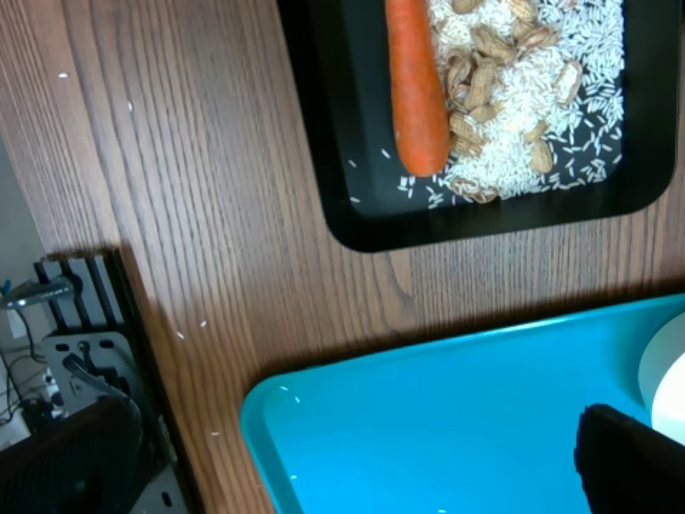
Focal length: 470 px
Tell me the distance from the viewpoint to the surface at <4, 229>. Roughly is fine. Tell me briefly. Depth: 1.19 meters.
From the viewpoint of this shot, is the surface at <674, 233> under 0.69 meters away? yes
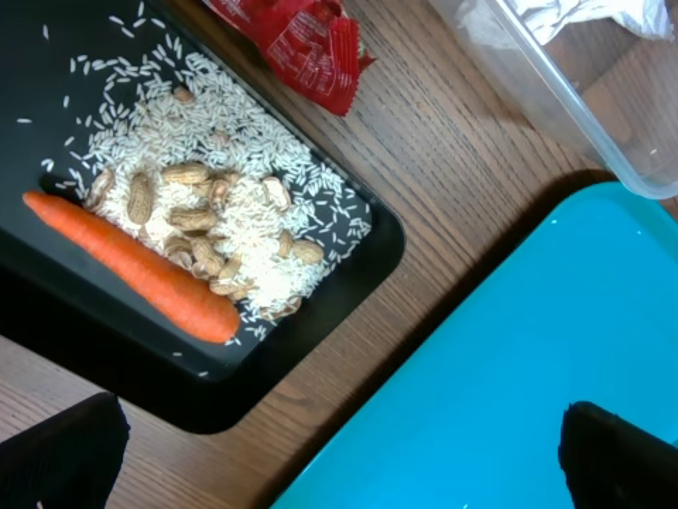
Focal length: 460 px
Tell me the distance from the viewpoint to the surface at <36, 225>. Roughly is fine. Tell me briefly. Depth: 0.26 meters.
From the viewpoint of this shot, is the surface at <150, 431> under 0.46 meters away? yes
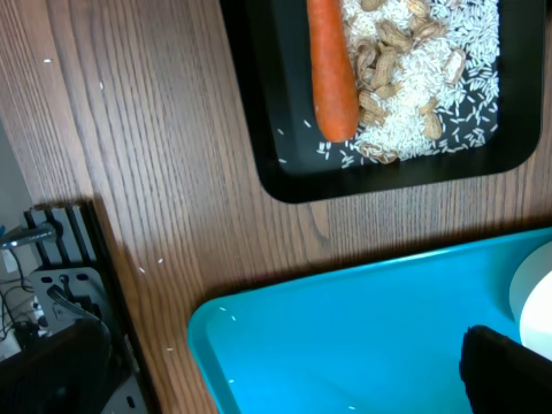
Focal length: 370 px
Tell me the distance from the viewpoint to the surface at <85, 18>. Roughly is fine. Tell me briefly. Depth: 0.28 meters.
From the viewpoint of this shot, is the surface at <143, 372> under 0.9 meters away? yes
